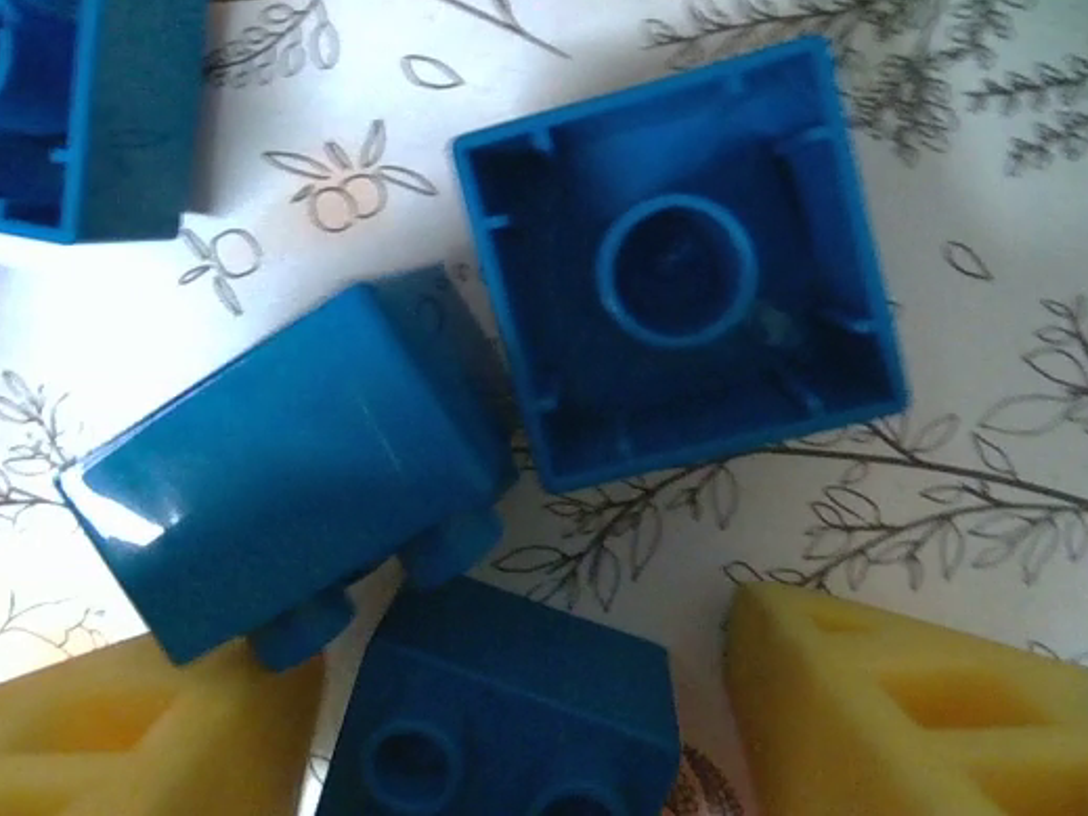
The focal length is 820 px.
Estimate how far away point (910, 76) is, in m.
0.09
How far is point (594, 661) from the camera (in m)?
0.08
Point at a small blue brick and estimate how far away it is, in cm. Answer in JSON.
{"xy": [502, 720], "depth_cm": 7.3}
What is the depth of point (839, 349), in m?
0.07
